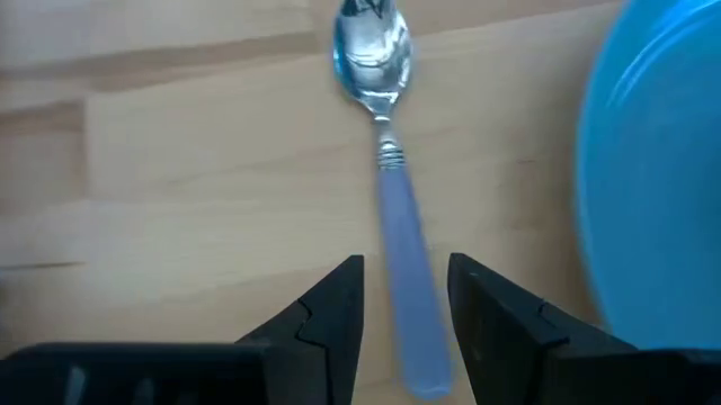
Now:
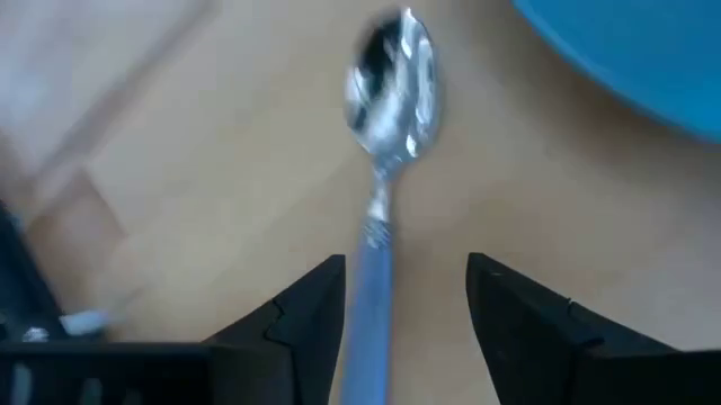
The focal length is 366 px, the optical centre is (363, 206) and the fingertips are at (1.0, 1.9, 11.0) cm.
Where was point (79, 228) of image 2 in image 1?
[33, 156]
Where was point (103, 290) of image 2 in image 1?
[14, 237]
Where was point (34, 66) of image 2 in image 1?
out of view
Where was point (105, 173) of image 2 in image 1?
[101, 119]
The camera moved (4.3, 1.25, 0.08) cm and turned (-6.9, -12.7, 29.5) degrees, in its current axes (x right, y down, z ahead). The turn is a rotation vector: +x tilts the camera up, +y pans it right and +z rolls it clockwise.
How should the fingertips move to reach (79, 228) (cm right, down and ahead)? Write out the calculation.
Match in image 1: (33, 156)
Lens distortion: small
With the camera's turn undone = (33, 156) rotated by (6.9, 12.7, -29.5) degrees = (160, 250)
Parallax in x = 160 - 79 = 81 px
Pixels from centre = 160 - 363 = -203 px
Depth = (focal length * move right - pixels from centre * move ahead) / parallax = (366 * 4.3 - (-203) * 0.08) / 81 = (1573.8 - (-16.24)) / 81 = 1590.04 / 81 = 19.6 cm
Right of the camera: about -15.5 cm
Down from the camera: about 1.2 cm
From the fingertips = (right, down, depth) - fingertips = (-15.5, 1.2, 19.6) - (1.0, 1.9, 11.0) = (-16.5, -0.7, 8.6) cm
Would closing now pinch that exact spot? no
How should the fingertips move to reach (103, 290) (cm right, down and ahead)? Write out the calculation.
Match in image 1: (14, 237)
Lens distortion: small
With the camera's turn undone = (14, 237) rotated by (6.9, 12.7, -29.5) degrees = (185, 314)
Parallax in x = 185 - 103 = 82 px
Pixels from centre = 185 - 363 = -178 px
Depth = (focal length * move right - pixels from centre * move ahead) / parallax = (366 * 4.3 - (-178) * 0.08) / 82 = (1573.8 - (-14.24)) / 82 = 1588.04 / 82 = 19.4 cm
Right of the camera: about -14.1 cm
Down from the camera: about 4.5 cm
From the fingertips = (right, down, depth) - fingertips = (-14.1, 4.5, 19.4) - (1.0, 1.9, 11.0) = (-15.1, 2.6, 8.4) cm
Would closing now pinch that exact spot? no
